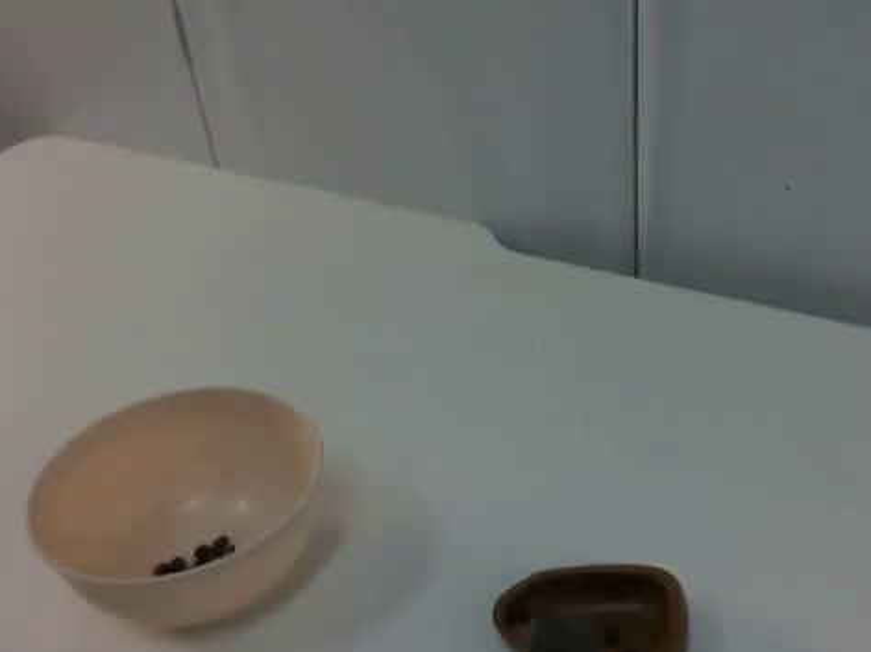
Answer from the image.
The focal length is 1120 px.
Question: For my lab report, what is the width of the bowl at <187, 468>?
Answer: 14.1 cm.

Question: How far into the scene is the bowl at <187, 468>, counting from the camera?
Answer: 63.6 cm.

